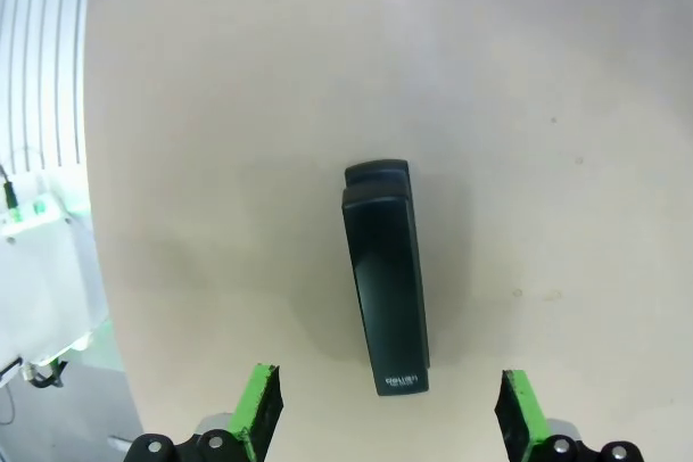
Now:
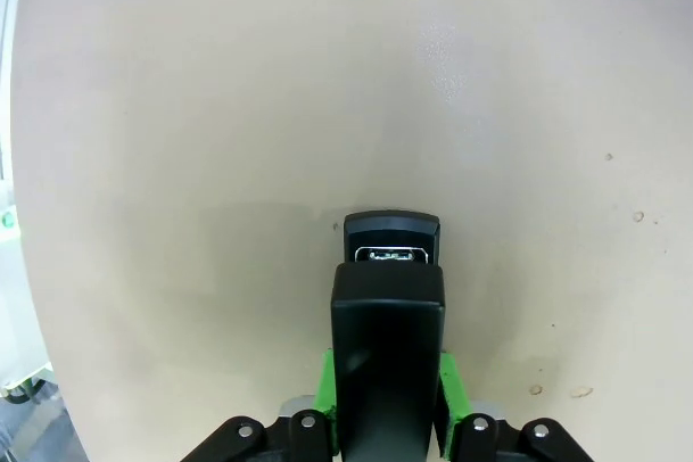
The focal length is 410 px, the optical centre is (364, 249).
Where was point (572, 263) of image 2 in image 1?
[532, 195]
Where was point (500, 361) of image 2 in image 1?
[486, 270]
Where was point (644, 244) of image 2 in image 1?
[584, 181]
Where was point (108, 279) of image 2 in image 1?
[178, 229]
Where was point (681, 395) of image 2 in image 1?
[632, 303]
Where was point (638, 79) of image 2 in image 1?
[572, 67]
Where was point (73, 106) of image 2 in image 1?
[149, 92]
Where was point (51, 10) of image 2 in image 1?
[121, 14]
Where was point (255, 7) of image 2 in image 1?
[304, 22]
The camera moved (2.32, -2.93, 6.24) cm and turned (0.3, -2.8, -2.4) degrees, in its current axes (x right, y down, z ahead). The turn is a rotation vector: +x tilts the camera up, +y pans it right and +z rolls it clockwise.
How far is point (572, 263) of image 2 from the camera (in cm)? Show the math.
Same point in image 1: (532, 195)
Lens distortion: too large to triangulate
Depth by eye ≈ 14.0 cm
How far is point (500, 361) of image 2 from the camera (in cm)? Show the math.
Same point in image 1: (486, 270)
Lens distortion: too large to triangulate
Depth by eye ≈ 15.5 cm
